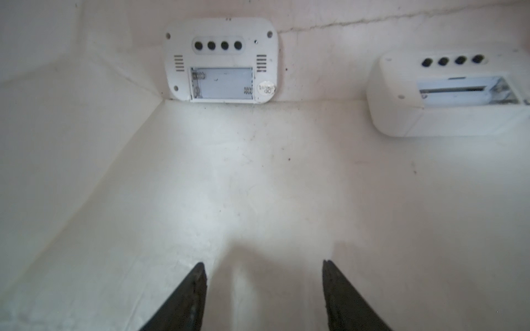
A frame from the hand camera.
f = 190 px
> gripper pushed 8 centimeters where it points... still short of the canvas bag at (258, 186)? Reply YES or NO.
NO
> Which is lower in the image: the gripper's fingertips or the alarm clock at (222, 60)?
the gripper's fingertips
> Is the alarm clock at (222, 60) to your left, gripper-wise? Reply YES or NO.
YES
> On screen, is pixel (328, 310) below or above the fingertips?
below
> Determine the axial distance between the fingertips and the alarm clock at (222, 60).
approximately 12 centimeters
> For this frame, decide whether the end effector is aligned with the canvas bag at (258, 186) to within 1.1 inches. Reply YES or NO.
YES
